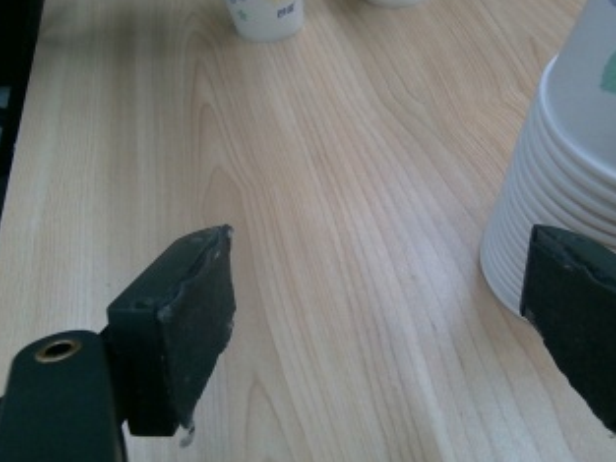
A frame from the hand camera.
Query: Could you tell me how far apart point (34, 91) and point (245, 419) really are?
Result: About 0.288 meters.
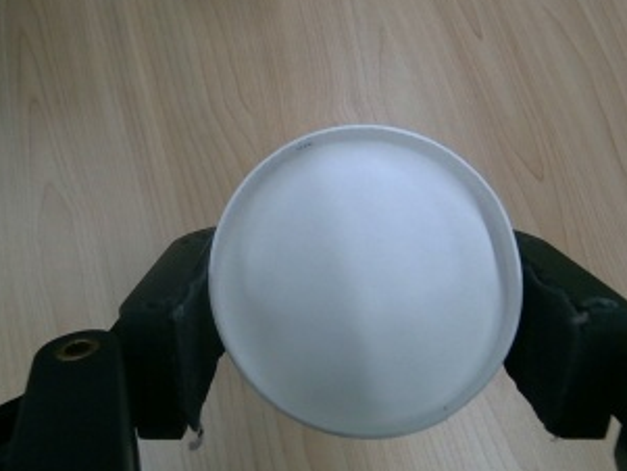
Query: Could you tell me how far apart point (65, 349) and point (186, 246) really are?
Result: About 0.028 meters.
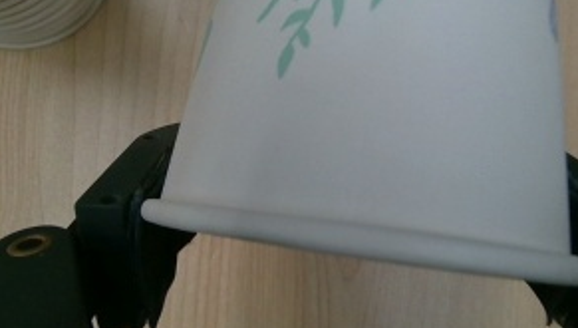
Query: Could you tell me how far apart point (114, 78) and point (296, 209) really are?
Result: About 0.146 meters.
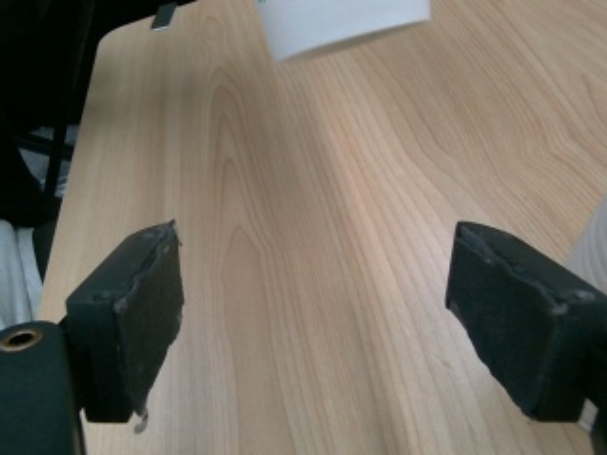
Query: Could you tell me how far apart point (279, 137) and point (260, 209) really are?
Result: About 0.062 meters.
